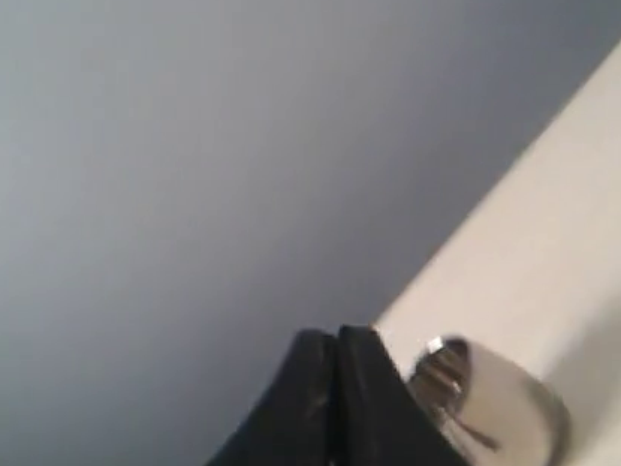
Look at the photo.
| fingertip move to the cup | 86 millimeters right, 176 millimeters down, 218 millimeters forward |
